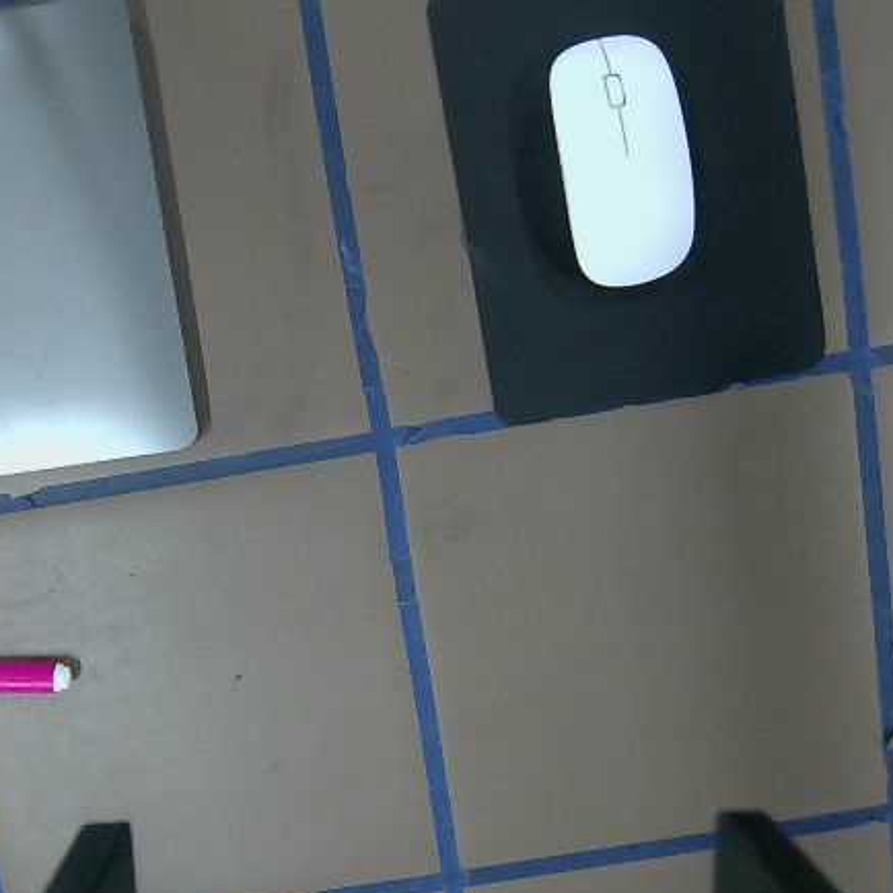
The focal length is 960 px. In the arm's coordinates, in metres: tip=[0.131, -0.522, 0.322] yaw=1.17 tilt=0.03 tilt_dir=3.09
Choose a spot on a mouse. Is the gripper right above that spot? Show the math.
Mouse: pixel (620, 128)
Going straight down, the gripper lands at: (383, 561)
Gap right in the image ≈ 0.111 m
Gap up in the image ≈ 0.200 m
Image right, in the arm's axes = (cos(yaw), sin(yaw)) = (cos(1.17), sin(1.17)) = (0.390, 0.921)
Image up, in the arm's axes = (-sin(yaw), cos(yaw)) = (-0.921, 0.390)
Move = gap right × image right + gap up × image up = 0.111 × (0.390, 0.921) + 0.200 × (-0.921, 0.390) = (-0.141, 0.180) m
Goal = tip + move = (0.131, -0.522) + (-0.141, 0.180) = (-0.010, -0.342) m
Distance to move = √((-0.141)² + 0.180²) = 0.229 m
Lined up (within 0.02 m)? 0.229 ≥ 0.02, so no
